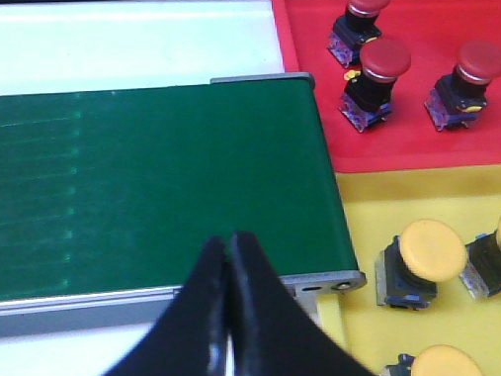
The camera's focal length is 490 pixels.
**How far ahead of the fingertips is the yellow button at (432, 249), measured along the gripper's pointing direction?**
~14.7 centimetres

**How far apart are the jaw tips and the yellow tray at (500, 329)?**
~29.9 centimetres

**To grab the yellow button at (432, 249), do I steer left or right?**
right

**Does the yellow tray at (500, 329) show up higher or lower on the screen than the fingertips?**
lower

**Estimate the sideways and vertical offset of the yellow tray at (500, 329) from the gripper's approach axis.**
18.1 centimetres to the right; 16.6 centimetres down

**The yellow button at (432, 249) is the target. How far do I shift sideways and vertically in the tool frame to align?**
11.5 centimetres to the right; 8.8 centimetres down

